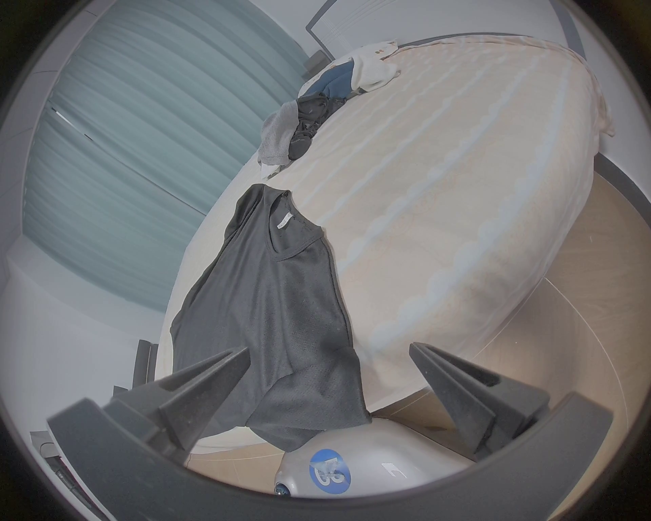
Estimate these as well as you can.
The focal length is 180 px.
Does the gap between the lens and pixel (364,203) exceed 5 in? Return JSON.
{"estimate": true}
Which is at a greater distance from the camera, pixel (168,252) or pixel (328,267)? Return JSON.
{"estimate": "pixel (168,252)"}
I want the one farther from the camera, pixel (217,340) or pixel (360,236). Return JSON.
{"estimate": "pixel (217,340)"}
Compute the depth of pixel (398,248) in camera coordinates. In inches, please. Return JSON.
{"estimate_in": 5.5}
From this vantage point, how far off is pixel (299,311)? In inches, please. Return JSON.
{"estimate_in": 6.9}
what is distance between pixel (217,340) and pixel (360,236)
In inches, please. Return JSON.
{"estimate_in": 11.5}
